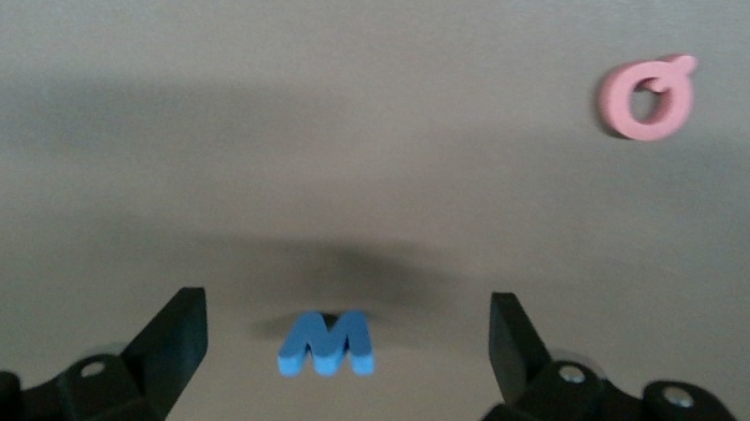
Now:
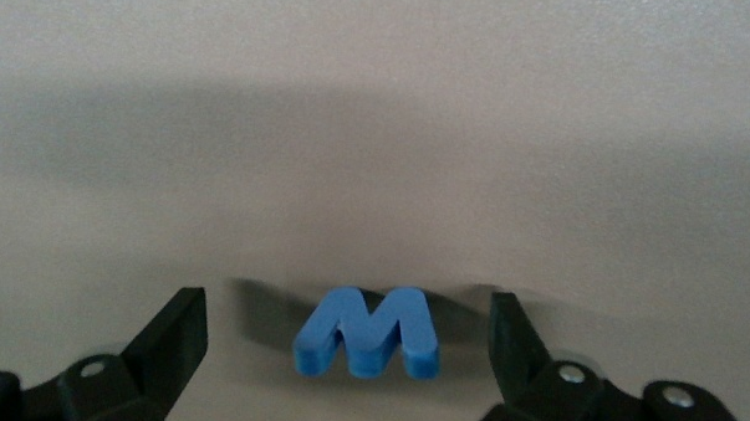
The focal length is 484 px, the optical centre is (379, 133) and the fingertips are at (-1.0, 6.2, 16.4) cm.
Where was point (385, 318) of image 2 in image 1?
[338, 334]
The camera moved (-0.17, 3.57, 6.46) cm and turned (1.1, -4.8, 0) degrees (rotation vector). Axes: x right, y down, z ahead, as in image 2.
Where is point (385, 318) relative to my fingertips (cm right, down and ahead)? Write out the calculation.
In image 1: (338, 334)
Lens distortion: small
Without the rotation = (338, 334) rotated by (-1.1, 4.8, 0) degrees = (378, 344)
Parallax in y = 344 − 318 = 26 px
Pixels from centre = 344 − 133 = 211 px
Depth = (focal length × move down − pixels from centre × move ahead) ÷ parallax = (484 × 3.57 − 211 × 6.46) ÷ 26 = (1727.88 − 1363.06) ÷ 26 = 364.82 ÷ 26 = 14.0 cm
Right of the camera = (x − centre x) × depth ÷ focal length = (385 − 379) × 14.0 ÷ 484 = 0.2 cm
Down from the camera = (y − centre y) × depth ÷ focal length = (318 − 133) × 14.0 ÷ 484 = 5.4 cm
From the fingertips = (right, down, depth) − fingertips = (0.2, 5.4, 14.0) − (-1.0, 6.2, 16.4) = (1.2, -0.8, -2.4) cm
Between the fingers? yes
